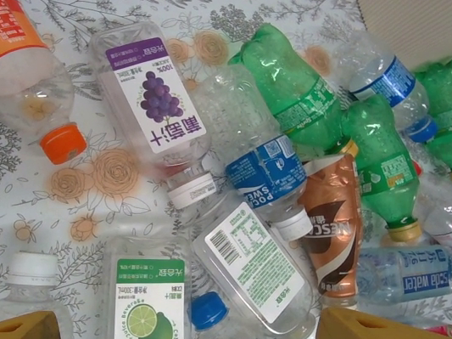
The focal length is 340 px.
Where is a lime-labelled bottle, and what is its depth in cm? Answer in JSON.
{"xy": [389, 179], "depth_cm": 34.2}
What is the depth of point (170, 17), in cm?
34.1
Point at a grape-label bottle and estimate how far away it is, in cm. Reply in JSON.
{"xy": [155, 114], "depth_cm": 27.2}
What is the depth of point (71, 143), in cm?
24.2
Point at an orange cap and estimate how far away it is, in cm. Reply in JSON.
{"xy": [63, 144], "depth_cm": 23.9}
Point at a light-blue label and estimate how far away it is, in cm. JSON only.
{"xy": [268, 172], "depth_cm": 28.0}
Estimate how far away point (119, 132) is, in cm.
30.2
